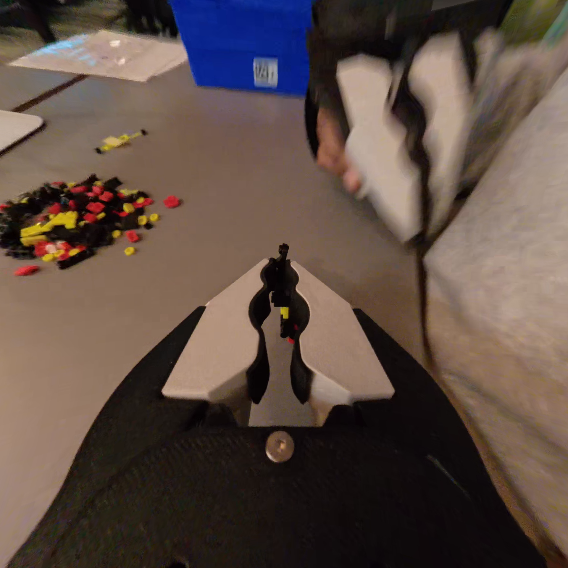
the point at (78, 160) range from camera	303 mm.
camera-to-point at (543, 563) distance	40 mm.
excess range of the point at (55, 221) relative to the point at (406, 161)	97 mm.
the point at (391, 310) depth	209 mm.
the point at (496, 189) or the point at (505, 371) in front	The point at (505, 371).
